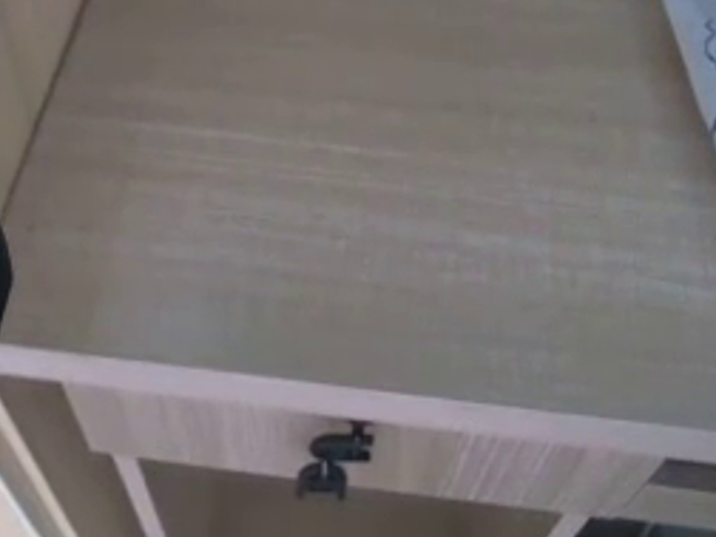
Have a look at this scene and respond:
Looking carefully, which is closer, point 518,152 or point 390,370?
point 390,370

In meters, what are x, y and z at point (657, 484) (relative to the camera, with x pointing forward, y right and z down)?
(0.459, 0.142, 0.103)

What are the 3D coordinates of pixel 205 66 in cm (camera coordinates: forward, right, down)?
(47.2, -7.7, -10.1)

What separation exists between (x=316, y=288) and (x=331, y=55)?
0.144m

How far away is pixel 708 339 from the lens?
0.403m

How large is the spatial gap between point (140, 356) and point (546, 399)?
16.4 cm

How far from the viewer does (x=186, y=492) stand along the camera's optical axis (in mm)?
750

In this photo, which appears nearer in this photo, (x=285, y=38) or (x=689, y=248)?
(x=689, y=248)

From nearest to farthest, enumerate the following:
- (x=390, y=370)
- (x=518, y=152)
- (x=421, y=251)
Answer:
1. (x=390, y=370)
2. (x=421, y=251)
3. (x=518, y=152)

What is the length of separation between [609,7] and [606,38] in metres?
0.026

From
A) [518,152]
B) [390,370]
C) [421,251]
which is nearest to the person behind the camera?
[390,370]

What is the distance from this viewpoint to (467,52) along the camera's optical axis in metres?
0.492

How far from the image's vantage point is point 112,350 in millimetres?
377

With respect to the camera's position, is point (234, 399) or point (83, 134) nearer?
point (234, 399)

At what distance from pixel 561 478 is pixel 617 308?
98 mm

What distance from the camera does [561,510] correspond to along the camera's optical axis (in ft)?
1.630

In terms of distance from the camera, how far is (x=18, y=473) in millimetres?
488

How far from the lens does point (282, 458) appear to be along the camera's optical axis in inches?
18.32

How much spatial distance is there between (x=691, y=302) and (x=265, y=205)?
0.620 ft

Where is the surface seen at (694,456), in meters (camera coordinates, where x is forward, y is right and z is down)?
(0.391, 0.135, 0.076)

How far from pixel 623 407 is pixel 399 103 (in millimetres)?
182

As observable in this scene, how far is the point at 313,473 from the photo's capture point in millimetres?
438

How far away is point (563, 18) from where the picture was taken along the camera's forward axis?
0.512m
